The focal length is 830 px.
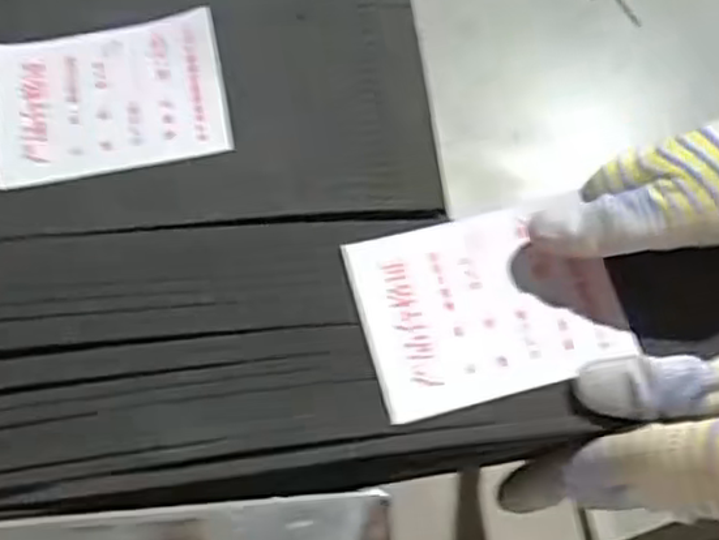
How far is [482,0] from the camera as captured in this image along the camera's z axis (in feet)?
5.191

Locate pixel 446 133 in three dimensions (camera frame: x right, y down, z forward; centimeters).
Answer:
(15.7, -24.5, 148.1)

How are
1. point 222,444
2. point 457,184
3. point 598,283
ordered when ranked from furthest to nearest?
1. point 457,184
2. point 598,283
3. point 222,444

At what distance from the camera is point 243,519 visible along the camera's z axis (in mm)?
291

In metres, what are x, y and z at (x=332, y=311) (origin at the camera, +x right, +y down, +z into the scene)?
(-0.011, 0.017, 0.342)

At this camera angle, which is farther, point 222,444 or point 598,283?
point 598,283

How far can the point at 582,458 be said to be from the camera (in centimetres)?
33.9

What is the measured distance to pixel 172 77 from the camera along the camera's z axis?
0.379 m

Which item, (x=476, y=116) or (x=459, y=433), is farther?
(x=476, y=116)

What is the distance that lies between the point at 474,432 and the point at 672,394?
7.4 centimetres

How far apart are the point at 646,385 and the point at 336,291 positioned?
0.126 metres

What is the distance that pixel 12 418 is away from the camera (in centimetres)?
32.4

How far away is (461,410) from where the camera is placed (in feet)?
1.087

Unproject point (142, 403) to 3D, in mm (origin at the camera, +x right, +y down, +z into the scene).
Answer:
(-85, 52, 326)

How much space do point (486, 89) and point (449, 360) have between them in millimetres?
1236

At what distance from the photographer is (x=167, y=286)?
0.343 metres

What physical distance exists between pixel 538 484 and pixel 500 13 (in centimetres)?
136.7

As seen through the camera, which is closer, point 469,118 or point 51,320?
point 51,320

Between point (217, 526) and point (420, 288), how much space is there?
0.406 ft

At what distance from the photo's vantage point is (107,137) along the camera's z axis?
36.9cm

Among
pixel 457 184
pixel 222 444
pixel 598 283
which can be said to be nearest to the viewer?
pixel 222 444

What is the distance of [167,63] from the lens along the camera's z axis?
38.2 cm

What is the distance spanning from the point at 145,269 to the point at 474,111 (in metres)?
1.224
